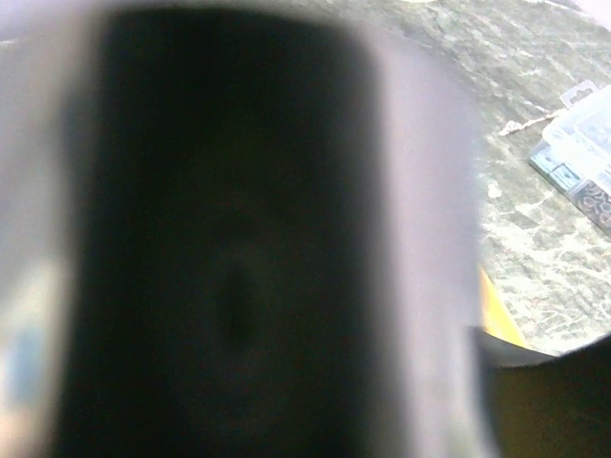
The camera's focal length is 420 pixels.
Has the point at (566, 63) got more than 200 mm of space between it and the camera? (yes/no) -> yes
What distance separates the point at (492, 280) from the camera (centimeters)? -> 29.4
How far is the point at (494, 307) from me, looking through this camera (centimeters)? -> 27.9
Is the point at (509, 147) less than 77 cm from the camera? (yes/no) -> yes
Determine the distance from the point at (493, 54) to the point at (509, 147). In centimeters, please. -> 12.2
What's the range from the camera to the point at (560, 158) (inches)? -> 12.7
